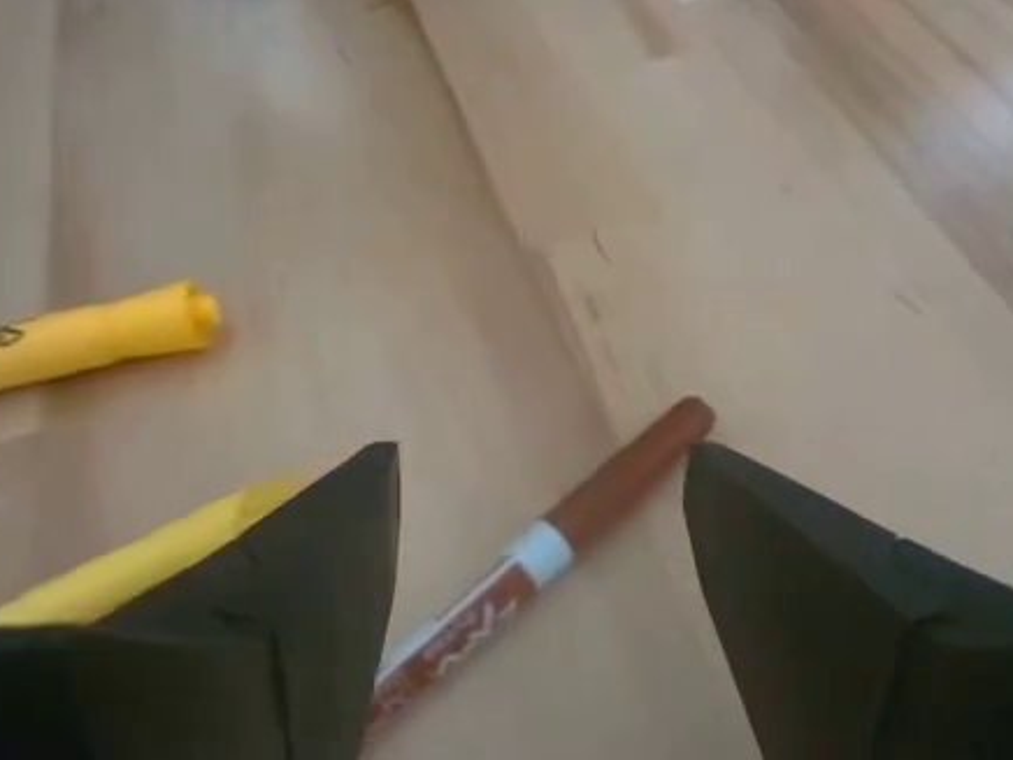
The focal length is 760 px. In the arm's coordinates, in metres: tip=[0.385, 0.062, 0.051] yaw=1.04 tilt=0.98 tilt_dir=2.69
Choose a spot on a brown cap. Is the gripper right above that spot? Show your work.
Brown cap: pixel (630, 475)
Where the gripper would land: (560, 605)
Offset right in the picture ≈ 0.017 m
Offset up in the picture ≈ 0.028 m
Picture right, in the arm's axes = (cos(yaw), sin(yaw)) = (cos(1.04), sin(1.04)) = (0.506, 0.862)
Picture up, in the arm's axes = (-sin(yaw), cos(yaw)) = (-0.862, 0.506)
Move = offset right × picture right + offset up × picture up = 0.017 × (0.506, 0.862) + 0.028 × (-0.862, 0.506) = (-0.016, 0.029) m
Target = tip + move = (0.385, 0.062) + (-0.016, 0.029) = (0.369, 0.091) m
Distance to move = √((-0.016)² + 0.029²) = 0.033 m
Lined up (within 0.02 m)? 0.033 ≥ 0.02, so no
